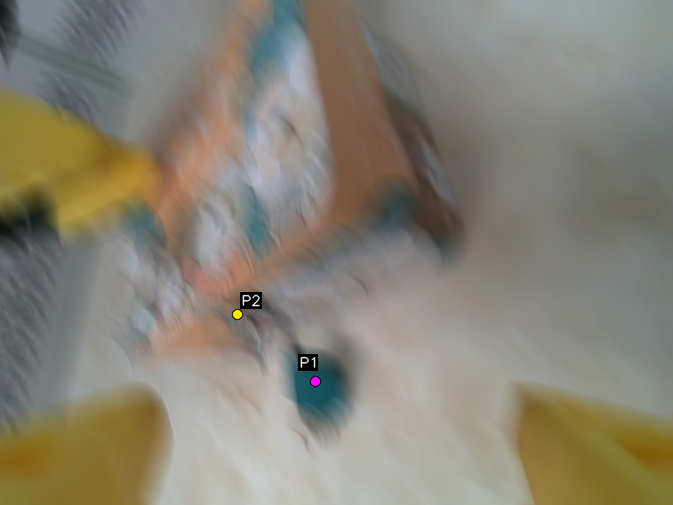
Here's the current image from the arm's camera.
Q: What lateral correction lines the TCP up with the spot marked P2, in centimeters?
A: Best guess: 4.1 cm to the left.
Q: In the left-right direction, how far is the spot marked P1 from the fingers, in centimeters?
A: Best guess: 0.9 cm to the left.
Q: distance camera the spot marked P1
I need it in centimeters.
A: The spot marked P1 sits about 18.1 cm away.
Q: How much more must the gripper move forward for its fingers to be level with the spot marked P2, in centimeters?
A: 7.5 cm or so.
